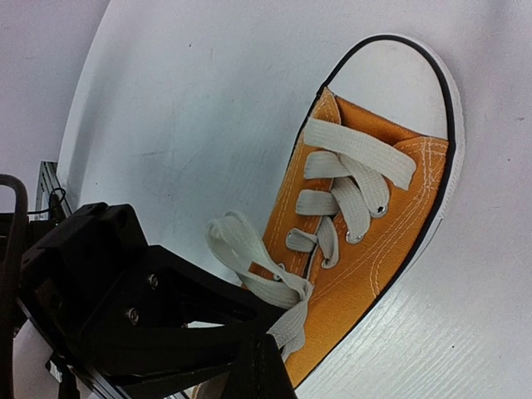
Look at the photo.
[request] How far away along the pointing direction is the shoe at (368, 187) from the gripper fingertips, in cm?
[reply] 4.2cm
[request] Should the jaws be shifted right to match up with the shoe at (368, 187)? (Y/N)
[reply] Y
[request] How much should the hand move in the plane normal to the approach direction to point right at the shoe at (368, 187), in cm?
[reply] 4.3cm to the right / 4.2cm up
